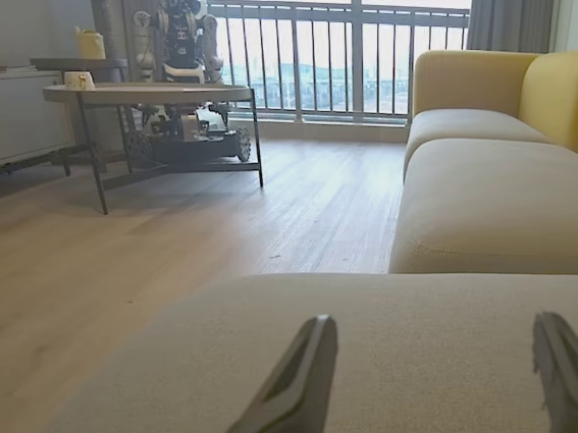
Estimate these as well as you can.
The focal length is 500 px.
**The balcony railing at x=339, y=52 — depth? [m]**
4.103m, roughly.

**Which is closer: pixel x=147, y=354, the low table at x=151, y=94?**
Pixel x=147, y=354.

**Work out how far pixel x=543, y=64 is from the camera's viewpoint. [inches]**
Roughly 90.4in.

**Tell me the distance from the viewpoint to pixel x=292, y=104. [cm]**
Approximately 429.1cm.

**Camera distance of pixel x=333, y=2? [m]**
4.029m or so.

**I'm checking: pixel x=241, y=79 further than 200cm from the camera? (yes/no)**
Yes

